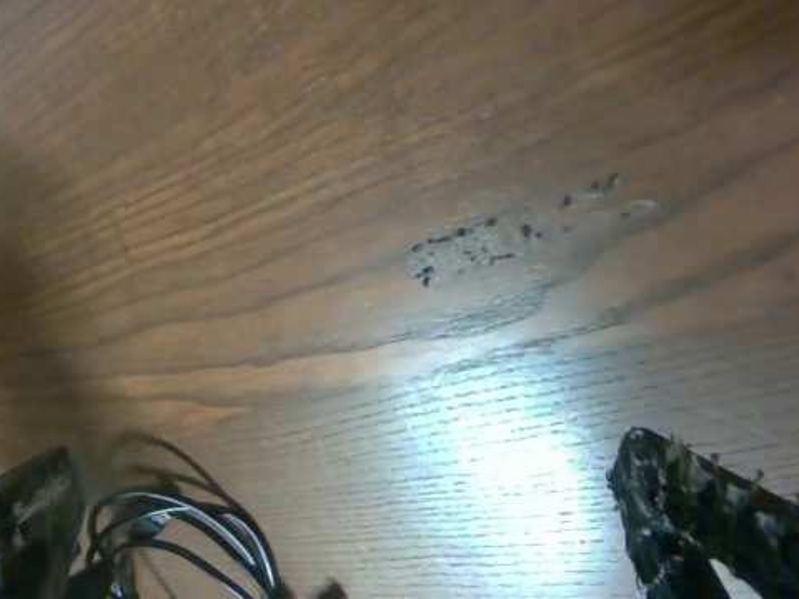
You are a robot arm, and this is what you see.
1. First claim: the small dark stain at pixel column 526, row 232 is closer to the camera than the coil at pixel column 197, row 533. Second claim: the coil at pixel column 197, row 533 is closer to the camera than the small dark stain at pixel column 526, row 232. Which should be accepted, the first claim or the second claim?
the first claim
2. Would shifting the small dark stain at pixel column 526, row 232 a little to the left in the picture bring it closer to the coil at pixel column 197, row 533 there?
yes
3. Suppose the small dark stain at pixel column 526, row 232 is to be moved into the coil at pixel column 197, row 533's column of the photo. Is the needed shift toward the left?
yes
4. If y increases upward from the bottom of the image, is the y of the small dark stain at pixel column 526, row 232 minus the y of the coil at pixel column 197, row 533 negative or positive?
positive
